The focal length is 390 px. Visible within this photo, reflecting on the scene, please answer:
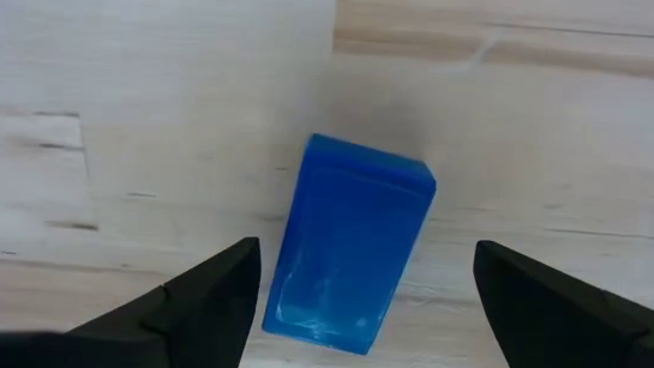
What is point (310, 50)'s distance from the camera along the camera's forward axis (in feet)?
0.35

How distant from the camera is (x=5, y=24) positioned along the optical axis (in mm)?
107

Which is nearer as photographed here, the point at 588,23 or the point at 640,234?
the point at 588,23

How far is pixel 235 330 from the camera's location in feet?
0.28

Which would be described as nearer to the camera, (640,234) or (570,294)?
(570,294)

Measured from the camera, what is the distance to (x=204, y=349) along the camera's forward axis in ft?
0.23

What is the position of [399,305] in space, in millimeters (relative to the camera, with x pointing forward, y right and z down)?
(137, 26, 43)

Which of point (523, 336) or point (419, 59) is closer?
point (523, 336)

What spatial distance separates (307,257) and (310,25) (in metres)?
0.06

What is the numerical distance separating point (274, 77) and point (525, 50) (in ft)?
0.22

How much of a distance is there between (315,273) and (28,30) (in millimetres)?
104

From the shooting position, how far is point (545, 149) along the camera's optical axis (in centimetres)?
11.3

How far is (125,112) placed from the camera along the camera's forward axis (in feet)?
0.38

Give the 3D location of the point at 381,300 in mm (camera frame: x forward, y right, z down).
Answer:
(115, 16, 35)

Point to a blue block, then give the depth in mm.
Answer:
[348, 246], 109 mm

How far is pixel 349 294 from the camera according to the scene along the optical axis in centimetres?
11.5

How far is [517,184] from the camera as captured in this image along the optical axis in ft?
0.39

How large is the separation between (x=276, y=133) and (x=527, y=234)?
86 mm
